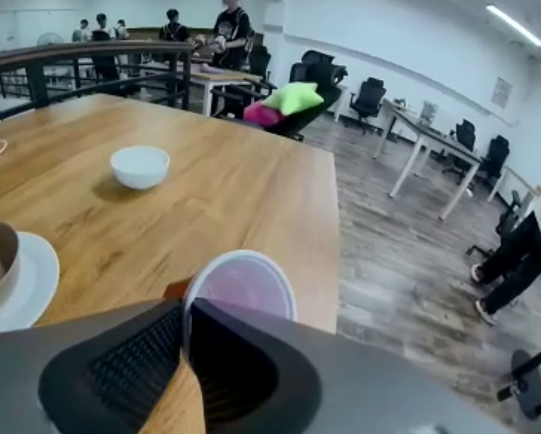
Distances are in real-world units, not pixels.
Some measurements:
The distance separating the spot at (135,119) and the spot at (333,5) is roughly 5160 mm.
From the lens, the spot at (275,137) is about 689 mm away.
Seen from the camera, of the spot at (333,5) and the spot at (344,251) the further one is the spot at (333,5).
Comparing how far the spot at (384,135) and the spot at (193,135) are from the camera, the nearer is the spot at (193,135).
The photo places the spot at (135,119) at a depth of 548 mm.
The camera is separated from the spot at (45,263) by 164 mm.
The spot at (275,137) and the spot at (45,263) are 664 mm apart.
